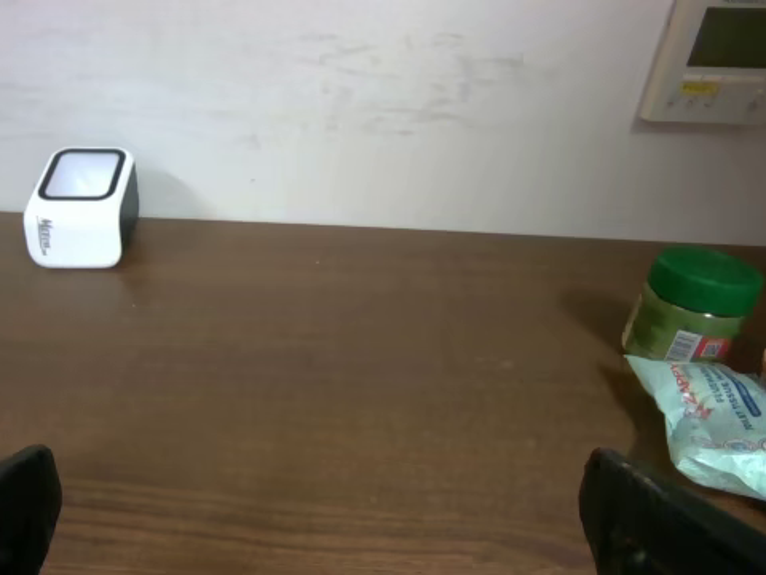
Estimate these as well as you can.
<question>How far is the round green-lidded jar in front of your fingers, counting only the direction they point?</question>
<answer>24.8 centimeters or so.</answer>
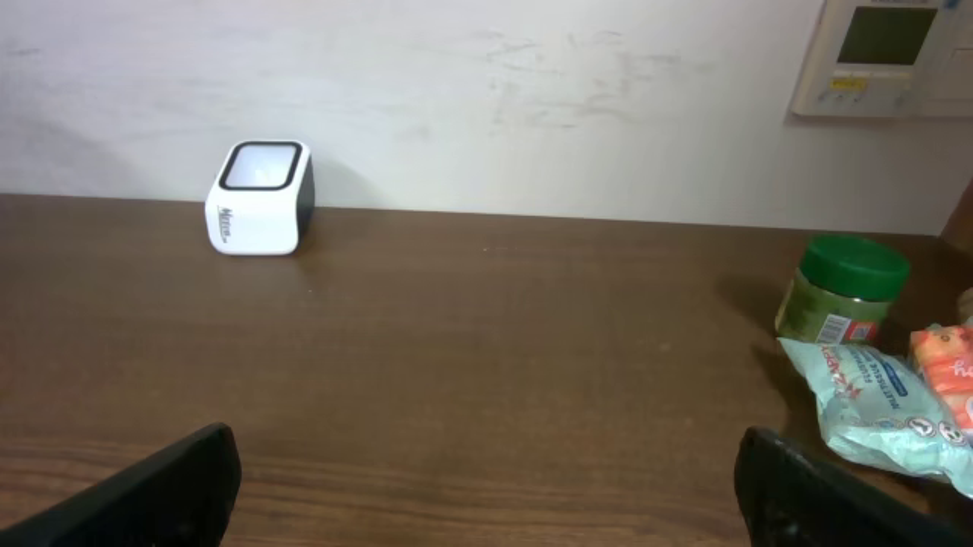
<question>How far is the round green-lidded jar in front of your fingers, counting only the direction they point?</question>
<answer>24.8 centimeters or so.</answer>
